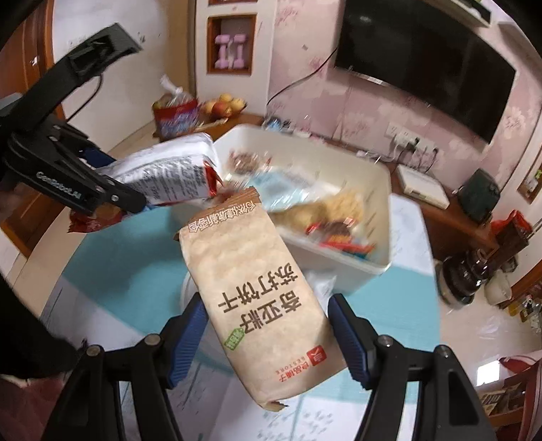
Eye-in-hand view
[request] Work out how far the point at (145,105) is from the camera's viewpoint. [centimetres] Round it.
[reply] 188 cm.
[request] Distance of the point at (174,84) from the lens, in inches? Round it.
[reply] 85 in.
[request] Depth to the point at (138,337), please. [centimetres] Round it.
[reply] 22 cm.
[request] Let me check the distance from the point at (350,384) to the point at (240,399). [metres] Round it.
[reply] 0.13 m.
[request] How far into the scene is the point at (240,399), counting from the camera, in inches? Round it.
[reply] 7 in.
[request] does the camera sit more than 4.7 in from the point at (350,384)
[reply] Yes.
